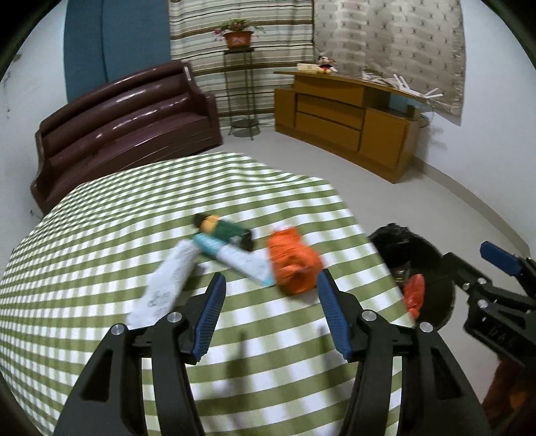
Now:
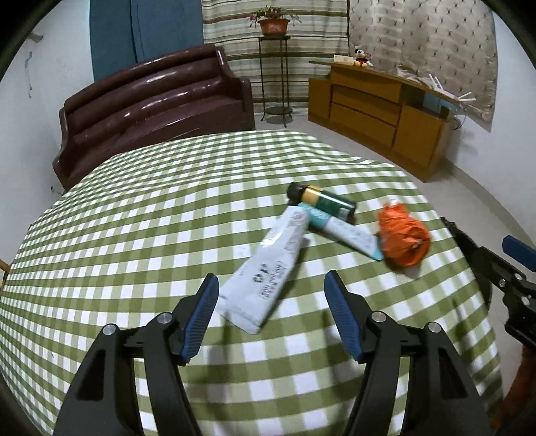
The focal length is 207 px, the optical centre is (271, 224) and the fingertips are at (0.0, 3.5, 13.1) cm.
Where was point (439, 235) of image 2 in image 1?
[353, 254]
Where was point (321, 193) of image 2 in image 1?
[218, 222]
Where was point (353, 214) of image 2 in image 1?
[251, 240]
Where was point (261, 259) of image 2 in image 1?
[155, 287]
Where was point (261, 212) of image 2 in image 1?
[171, 243]
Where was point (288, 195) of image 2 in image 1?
[195, 225]
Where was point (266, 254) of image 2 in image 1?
[158, 283]
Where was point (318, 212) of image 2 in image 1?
[213, 241]
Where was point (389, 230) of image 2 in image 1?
[271, 258]
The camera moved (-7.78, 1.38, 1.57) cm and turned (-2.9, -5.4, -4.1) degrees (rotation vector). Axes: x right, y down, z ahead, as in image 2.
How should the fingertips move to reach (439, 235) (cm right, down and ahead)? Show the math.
In image 1: (353, 254)
Lens distortion: too large to triangulate
Depth ~ 15.6 cm
Right of the camera ~ 16.8 cm
Down from the camera ~ 1.1 cm
Offset = (right, down, depth) - fingertips = (16.8, 1.1, 15.6) - (0.0, 3.5, 13.1) = (16.8, -2.4, 2.5) cm
If I closed now, would that point be between the fingertips? no
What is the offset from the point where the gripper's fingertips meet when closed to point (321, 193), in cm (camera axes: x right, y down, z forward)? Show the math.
In image 1: (218, 222)
Lens distortion: small
Corrected for the turn = (218, 222) rotated by (2.9, 5.4, 4.1) degrees = (239, 209)
Parallax in x = 239 - 321 = -82 px
Pixels from centre = 239 - 271 = -32 px
Depth = (focal length * move right - pixels from centre * move ahead) / parallax = (207 * (-7.78) - (-32) * 1.57) / (-82) = (-1610.46 - (-50.24)) / (-82) = -1560.22 / (-82) = 19.0 cm
Right of the camera ~ 4.7 cm
Down from the camera ~ -3.0 cm
Offset = (right, down, depth) - fingertips = (4.7, -3.0, 19.0) - (0.0, 3.5, 13.1) = (4.7, -6.5, 5.9) cm
If I closed now, would that point be between the fingertips? no
